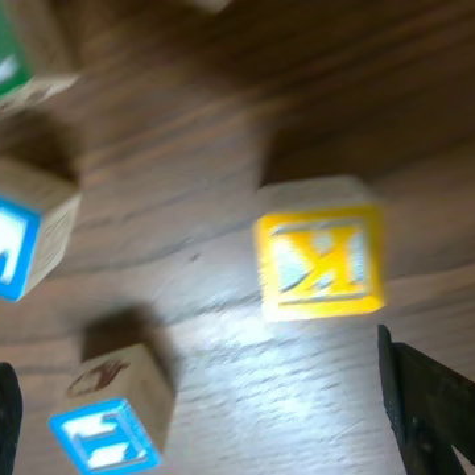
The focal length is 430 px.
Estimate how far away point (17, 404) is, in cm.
9.7
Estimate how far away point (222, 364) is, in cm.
16.0
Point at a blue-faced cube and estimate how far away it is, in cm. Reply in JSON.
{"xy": [110, 422], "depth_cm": 13.9}
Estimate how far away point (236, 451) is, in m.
0.174
